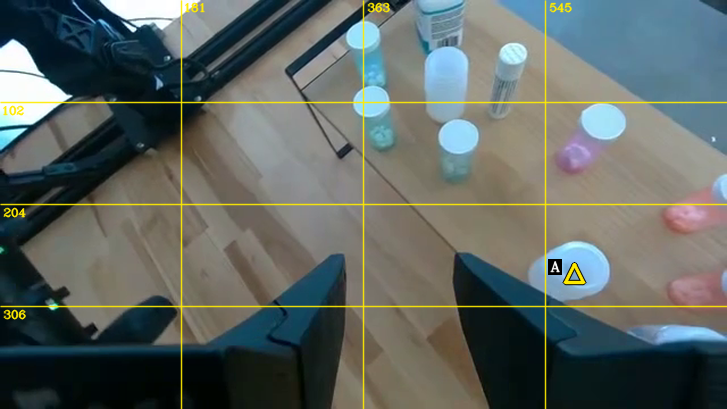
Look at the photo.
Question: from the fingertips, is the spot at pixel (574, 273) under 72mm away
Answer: No

